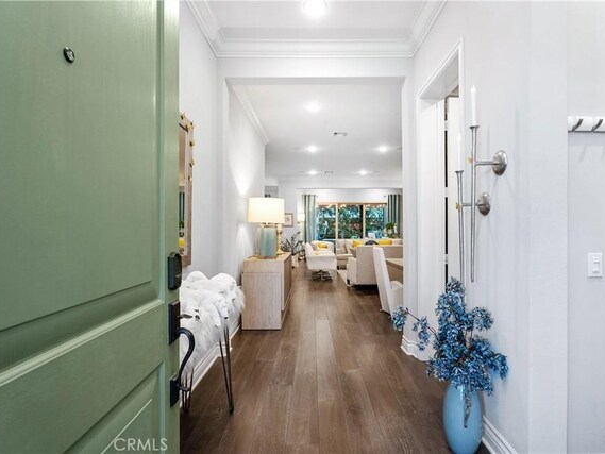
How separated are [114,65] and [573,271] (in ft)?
6.12

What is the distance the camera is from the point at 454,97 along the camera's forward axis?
8.58 feet

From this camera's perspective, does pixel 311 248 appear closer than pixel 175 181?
No

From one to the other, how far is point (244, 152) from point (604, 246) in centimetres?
361

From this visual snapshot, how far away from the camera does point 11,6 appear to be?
44 cm

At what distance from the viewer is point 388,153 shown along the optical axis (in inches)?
267

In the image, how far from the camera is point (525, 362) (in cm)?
130

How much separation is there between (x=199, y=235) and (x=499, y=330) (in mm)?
2117

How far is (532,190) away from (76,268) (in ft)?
5.26

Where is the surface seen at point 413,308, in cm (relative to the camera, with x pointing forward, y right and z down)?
(270, 101, 75)

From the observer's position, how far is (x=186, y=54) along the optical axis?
7.07ft

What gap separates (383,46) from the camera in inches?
108

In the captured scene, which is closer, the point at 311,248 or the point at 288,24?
the point at 288,24

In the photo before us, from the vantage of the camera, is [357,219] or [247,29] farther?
[357,219]

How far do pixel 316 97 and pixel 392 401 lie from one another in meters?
3.39

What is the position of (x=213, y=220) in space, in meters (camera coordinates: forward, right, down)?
(2.79, -0.82, -0.06)

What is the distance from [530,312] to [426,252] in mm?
1327

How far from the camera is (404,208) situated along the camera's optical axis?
2.85 meters

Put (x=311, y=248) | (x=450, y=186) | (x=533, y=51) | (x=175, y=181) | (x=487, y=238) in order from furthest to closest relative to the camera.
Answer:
(x=311, y=248), (x=450, y=186), (x=487, y=238), (x=533, y=51), (x=175, y=181)

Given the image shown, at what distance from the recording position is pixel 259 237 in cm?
365

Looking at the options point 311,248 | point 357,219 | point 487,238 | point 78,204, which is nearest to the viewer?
point 78,204

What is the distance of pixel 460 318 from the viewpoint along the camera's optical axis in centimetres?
151

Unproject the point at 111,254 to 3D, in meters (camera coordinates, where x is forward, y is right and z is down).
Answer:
(0.64, -0.40, 0.06)
